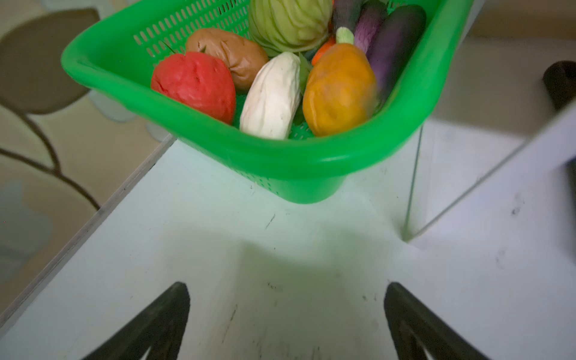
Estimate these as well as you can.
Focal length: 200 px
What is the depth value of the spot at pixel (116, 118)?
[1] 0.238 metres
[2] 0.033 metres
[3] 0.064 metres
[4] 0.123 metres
[1] 0.238 metres
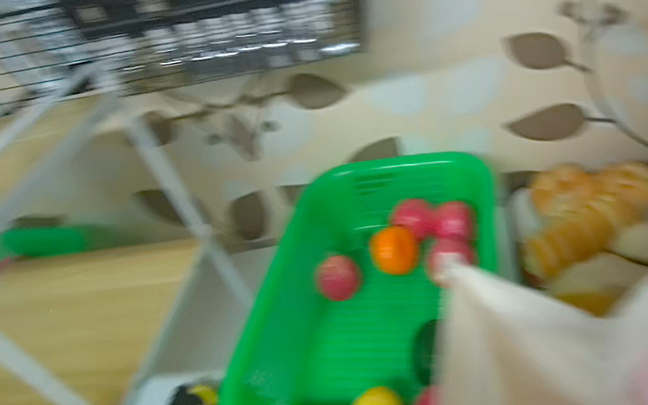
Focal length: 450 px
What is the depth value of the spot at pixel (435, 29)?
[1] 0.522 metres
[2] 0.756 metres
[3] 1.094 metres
[1] 0.522 metres
